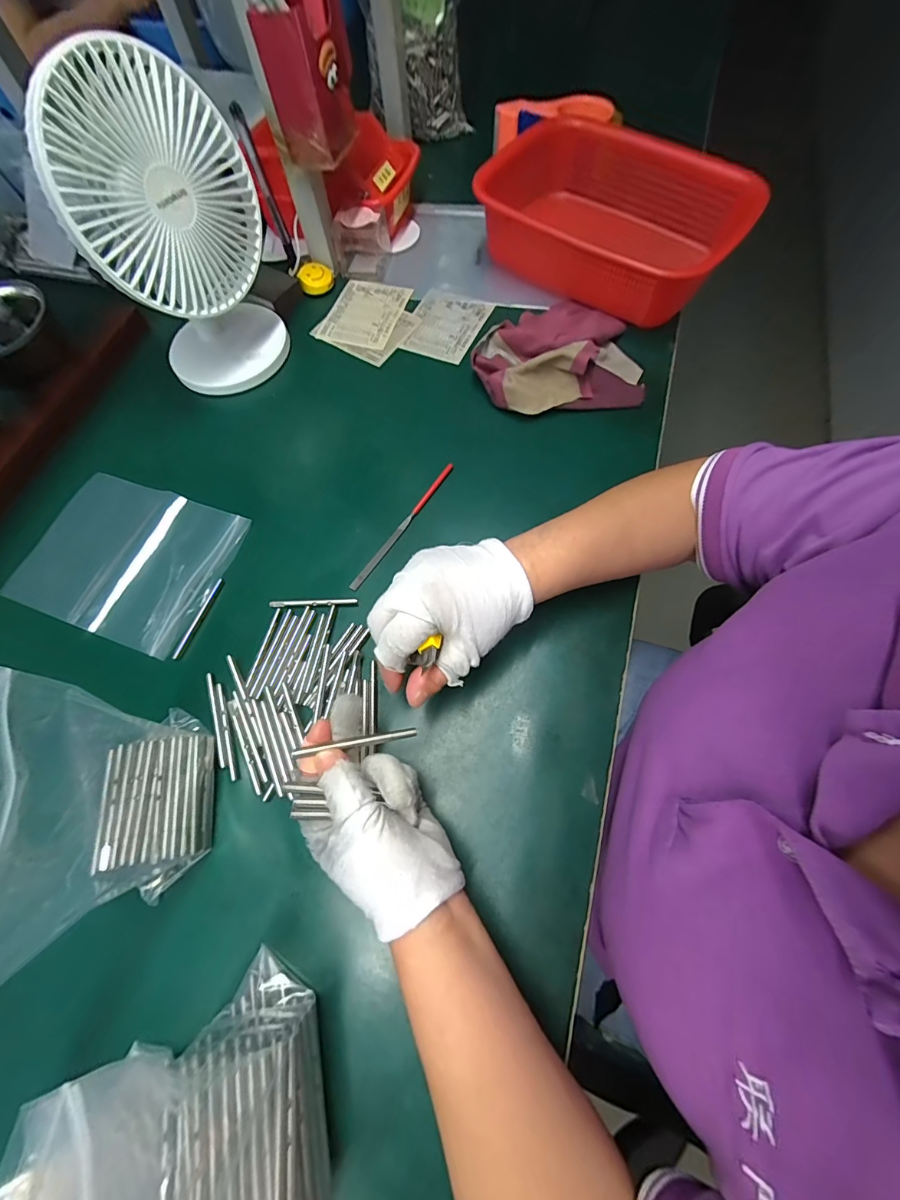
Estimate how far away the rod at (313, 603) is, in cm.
38.0
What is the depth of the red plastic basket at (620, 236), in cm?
49.3
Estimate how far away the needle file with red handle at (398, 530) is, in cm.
40.8
